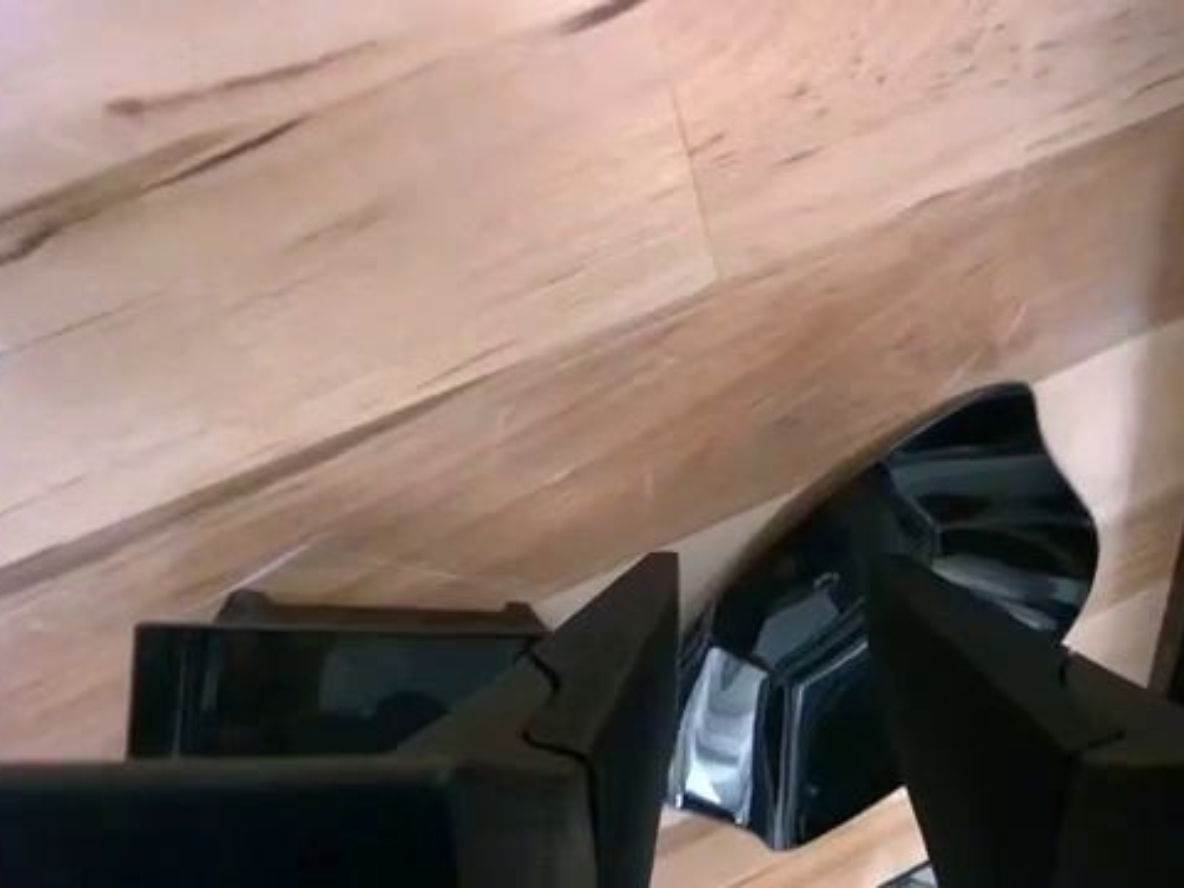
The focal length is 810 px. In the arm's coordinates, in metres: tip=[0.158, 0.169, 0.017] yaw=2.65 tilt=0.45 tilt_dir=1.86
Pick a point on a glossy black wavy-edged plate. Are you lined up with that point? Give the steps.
Glossy black wavy-edged plate: pixel (965, 504)
Where the gripper would land: (712, 444)
Error right in the picture ≈ 0.049 m
Error up in the picture ≈ -0.022 m
Picture right, in the arm's axes = (cos(yaw), sin(yaw)) = (cos(2.65), sin(2.65)) = (-0.882, 0.472)
Picture up, in the arm's axes = (-sin(yaw), cos(yaw)) = (-0.472, -0.882)
Move = error right * picture right + error up * picture up = 0.049 * (-0.882, 0.472) + (-0.022) * (-0.472, -0.882) = (-0.033, 0.043) m
New position = tip + move = (0.158, 0.169) + (-0.033, 0.043) = (0.125, 0.212) m
Distance to move = sqrt((-0.033)^2 + 0.043^2) = 0.054 m
Lined up (within 0.02 m)? 0.054 >= 0.02, so no
